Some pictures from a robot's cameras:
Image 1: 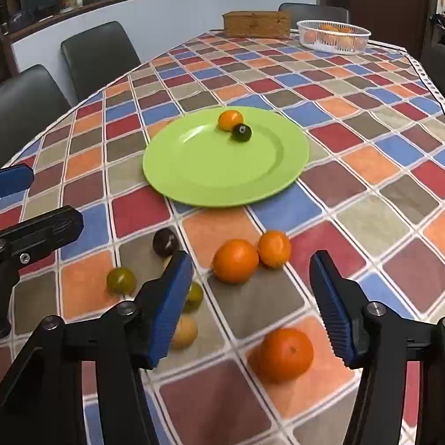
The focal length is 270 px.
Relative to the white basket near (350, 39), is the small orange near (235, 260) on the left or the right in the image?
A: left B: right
A
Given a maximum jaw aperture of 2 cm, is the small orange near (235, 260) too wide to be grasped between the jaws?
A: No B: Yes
B
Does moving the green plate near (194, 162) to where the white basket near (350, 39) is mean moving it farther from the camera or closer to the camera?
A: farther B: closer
A
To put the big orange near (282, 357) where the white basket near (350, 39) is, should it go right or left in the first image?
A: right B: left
A
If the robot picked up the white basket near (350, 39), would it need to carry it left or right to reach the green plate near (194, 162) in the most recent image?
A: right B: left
B
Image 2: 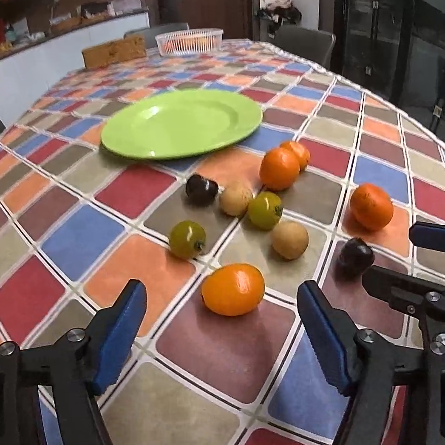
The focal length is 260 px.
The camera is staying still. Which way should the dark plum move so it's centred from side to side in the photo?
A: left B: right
A
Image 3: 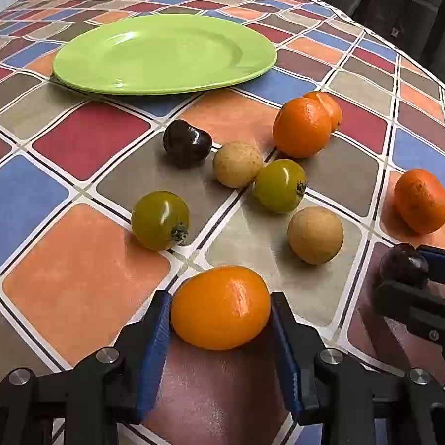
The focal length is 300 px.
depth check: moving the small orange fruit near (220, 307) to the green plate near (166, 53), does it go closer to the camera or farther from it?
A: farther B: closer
A
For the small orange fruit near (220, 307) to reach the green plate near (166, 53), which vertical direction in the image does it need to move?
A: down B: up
B
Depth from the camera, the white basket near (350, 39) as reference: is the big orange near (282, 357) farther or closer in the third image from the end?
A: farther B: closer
B
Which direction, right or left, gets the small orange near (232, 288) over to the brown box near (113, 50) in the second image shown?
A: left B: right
A
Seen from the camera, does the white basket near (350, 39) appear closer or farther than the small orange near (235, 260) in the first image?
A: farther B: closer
A
